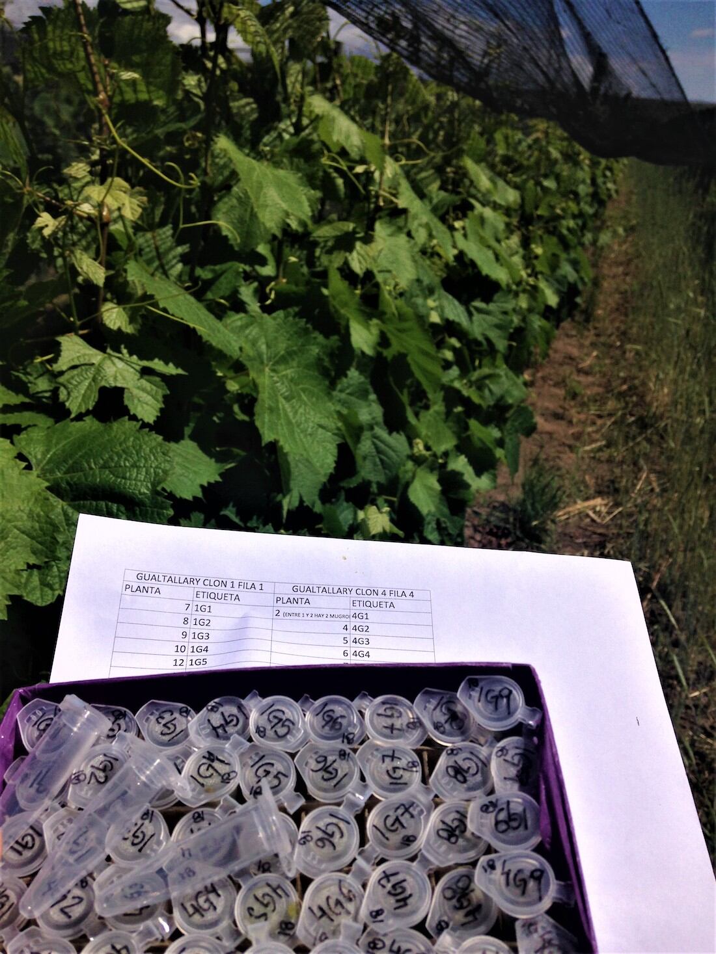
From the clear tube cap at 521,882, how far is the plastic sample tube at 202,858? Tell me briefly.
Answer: ~6.0 centimetres
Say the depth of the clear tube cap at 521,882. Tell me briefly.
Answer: Its depth is about 23.4 centimetres.
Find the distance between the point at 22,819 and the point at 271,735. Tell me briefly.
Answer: ~5.0 centimetres
